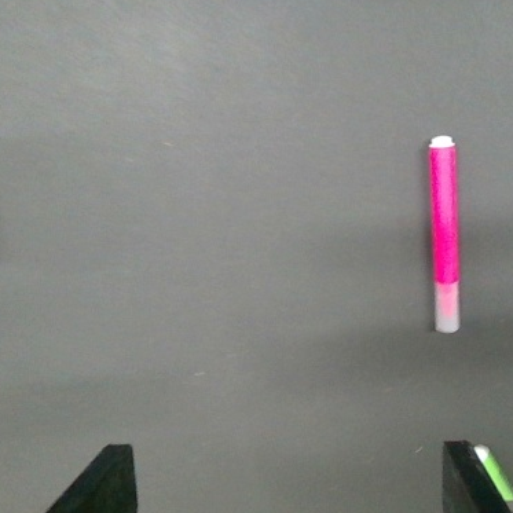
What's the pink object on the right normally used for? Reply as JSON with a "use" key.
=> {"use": "writing or drawing"}
How big is the sideways gap from the hand to the pink marker at (444, 234), and which way? No need to be exact.
=> For the pink marker at (444, 234): 89 mm to the right.
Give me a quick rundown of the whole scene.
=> Looking down at a mostly bare grey surface with a pink marker lying near the right side. Two dark gripper fingers poke in at the bottom edge, and a green object with a white end is partly visible by the right finger. A few tiny light specks are scattered on the surface.
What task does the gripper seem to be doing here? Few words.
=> Probably picking up markers
How far must I push the gripper forward so the fingertips line up with the pink marker at (444, 234)? No need to be exact.
=> Roughly 195 mm ahead of the tips.
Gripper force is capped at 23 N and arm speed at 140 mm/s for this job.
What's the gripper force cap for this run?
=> The gripper force is capped at 23 N.
